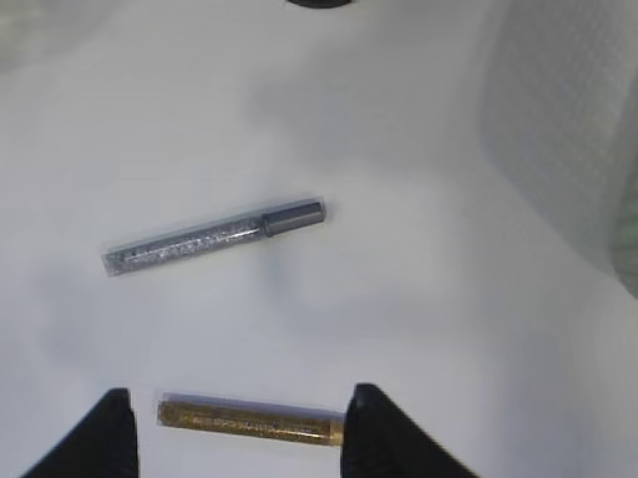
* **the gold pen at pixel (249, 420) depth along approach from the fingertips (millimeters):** 177
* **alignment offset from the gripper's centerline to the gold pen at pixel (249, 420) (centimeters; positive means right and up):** +1.1, -14.2
